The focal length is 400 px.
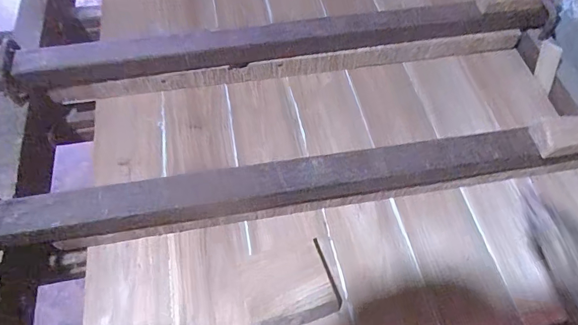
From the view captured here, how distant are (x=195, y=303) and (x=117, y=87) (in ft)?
1.51

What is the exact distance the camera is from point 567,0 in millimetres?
883

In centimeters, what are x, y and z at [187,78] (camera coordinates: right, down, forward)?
(-20.9, -17.2, 85.6)

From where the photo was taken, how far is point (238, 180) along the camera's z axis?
63.3 cm

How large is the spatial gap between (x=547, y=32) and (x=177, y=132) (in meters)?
0.83

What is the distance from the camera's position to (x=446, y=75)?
35.87 inches

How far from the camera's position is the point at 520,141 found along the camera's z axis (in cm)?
63.9

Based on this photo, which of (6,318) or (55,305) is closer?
(6,318)

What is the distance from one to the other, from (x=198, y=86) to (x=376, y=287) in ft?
1.78

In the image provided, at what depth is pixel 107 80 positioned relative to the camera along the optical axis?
2.637 ft

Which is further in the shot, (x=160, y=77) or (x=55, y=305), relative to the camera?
(x=55, y=305)

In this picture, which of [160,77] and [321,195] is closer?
[321,195]

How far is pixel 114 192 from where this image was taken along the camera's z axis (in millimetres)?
619

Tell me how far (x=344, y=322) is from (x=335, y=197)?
20.0 centimetres

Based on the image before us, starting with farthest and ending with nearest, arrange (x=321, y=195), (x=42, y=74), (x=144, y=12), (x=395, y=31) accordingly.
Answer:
(x=144, y=12) > (x=395, y=31) > (x=42, y=74) > (x=321, y=195)

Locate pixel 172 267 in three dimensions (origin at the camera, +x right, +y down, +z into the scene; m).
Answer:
(-0.186, 0.171, 0.656)

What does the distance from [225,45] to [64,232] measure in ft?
1.52

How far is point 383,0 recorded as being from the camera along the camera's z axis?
1.18 meters

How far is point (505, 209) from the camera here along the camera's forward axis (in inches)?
28.09

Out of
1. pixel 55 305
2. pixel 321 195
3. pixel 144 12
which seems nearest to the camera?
pixel 321 195

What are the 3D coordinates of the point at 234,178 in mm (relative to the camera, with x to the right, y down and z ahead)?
(-83, 26, 635)

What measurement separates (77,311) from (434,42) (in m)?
1.35

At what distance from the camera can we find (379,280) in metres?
0.64
